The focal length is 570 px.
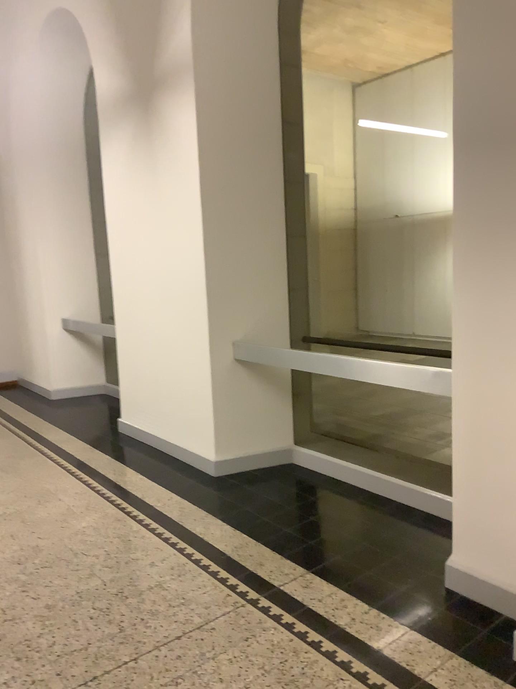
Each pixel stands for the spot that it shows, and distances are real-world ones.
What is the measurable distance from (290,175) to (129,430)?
8.40ft

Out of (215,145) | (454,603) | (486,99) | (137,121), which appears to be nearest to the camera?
(486,99)

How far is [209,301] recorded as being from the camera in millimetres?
4023

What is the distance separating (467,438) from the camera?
8.04 feet

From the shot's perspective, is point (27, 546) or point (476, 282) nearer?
point (476, 282)

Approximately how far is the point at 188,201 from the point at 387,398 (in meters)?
2.09

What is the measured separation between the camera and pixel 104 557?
299cm

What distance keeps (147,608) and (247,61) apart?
11.2 feet

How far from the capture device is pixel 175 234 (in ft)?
13.9

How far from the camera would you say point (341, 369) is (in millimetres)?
3262

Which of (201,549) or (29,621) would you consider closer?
(29,621)

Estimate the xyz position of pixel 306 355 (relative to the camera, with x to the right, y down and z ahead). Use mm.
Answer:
(300, 111, 3459)

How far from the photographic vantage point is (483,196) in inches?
89.1

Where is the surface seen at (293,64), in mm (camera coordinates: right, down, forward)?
(257, -1937, 4062)

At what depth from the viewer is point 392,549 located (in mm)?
2932

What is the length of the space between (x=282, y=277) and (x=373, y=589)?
7.42 ft

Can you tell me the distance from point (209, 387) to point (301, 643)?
6.77 feet

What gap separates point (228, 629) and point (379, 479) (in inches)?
62.3

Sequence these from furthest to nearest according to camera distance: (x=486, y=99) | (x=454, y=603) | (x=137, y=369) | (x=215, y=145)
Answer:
(x=137, y=369), (x=215, y=145), (x=454, y=603), (x=486, y=99)

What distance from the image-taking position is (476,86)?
7.38ft

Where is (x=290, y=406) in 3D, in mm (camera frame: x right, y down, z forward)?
(255, 530, 4355)

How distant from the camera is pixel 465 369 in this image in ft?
8.00

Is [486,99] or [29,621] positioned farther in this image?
[29,621]
